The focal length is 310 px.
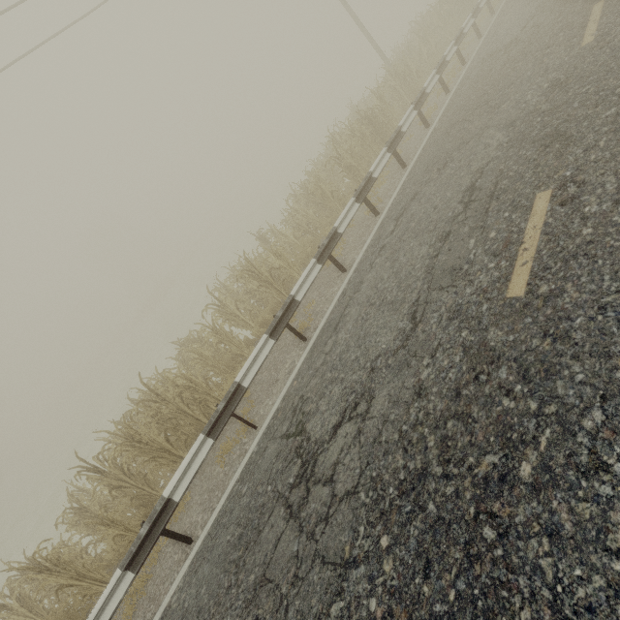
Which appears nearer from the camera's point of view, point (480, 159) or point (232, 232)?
point (480, 159)

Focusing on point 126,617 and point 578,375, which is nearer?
point 578,375

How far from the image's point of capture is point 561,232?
3.48 meters

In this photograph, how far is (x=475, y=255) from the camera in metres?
4.25

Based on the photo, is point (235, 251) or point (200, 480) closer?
point (200, 480)

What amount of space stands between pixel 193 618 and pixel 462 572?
3.61m

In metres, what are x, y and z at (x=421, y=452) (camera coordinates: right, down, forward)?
(1.10, 1.40, 3.04)

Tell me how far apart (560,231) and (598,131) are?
1.81 metres

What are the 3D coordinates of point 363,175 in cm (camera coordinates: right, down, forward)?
(184, -459, 1061)

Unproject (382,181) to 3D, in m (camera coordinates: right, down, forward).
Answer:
(2.23, -3.97, 9.58)

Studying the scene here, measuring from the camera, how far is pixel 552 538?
2.05 m

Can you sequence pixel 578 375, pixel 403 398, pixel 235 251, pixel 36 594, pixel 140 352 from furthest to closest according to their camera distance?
pixel 140 352, pixel 235 251, pixel 36 594, pixel 403 398, pixel 578 375

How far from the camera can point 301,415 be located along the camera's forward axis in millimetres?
4875

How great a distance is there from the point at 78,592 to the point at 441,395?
23.4ft

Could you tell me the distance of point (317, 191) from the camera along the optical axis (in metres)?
10.1

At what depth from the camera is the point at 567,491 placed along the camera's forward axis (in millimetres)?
2137

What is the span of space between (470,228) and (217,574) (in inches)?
235

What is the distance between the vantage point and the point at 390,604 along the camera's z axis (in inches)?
96.3

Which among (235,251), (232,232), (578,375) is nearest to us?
(578,375)

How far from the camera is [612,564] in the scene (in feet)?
5.94
